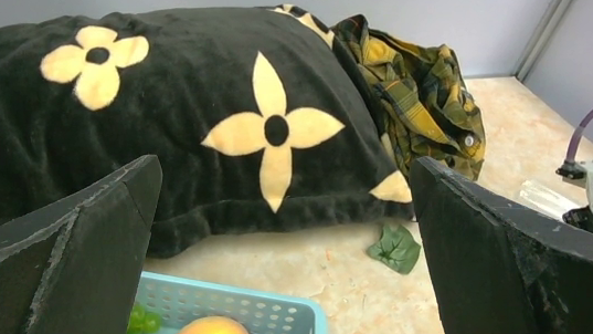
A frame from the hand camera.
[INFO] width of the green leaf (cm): 5
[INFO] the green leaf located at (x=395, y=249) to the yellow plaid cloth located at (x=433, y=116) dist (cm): 18
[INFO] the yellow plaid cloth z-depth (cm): 53
